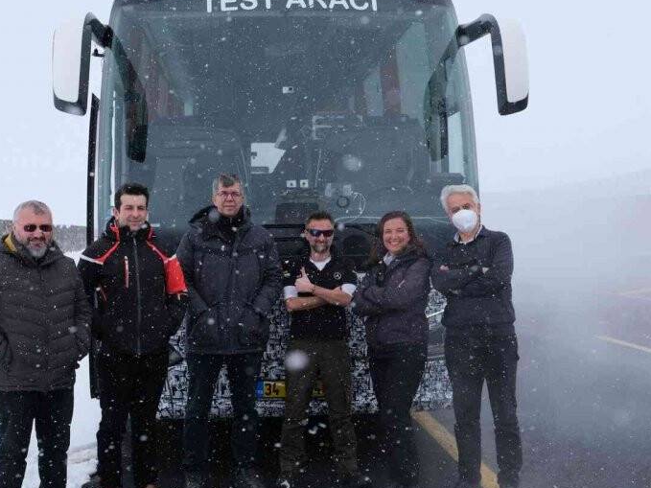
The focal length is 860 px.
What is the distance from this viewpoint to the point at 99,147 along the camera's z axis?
233 inches

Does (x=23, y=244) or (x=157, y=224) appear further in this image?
(x=157, y=224)

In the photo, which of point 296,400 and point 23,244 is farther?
point 296,400

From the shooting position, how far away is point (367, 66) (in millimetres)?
6247

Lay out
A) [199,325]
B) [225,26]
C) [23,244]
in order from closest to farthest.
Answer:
[23,244]
[199,325]
[225,26]

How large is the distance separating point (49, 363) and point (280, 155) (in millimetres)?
2301

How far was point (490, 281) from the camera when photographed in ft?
16.1

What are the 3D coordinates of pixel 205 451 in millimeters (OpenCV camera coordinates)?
(-739, 1278, 5268)

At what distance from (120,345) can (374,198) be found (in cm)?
208

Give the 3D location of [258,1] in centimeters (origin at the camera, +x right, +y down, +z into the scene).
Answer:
(-48, -175, 623)

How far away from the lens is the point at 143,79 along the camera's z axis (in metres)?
5.96

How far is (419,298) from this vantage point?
16.9 feet

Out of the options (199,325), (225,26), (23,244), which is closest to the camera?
(23,244)

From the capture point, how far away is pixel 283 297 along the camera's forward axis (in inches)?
219

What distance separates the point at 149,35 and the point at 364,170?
1.78m

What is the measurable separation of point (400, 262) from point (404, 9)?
7.04 feet

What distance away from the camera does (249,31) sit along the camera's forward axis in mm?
6164

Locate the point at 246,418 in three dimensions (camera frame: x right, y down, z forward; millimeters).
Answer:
(-492, 1093, 5355)

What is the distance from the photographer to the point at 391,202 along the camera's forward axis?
6002mm

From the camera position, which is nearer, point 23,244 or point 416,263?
point 23,244

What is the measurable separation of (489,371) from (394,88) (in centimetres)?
231

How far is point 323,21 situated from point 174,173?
1.54 m

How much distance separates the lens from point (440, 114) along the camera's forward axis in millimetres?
6209
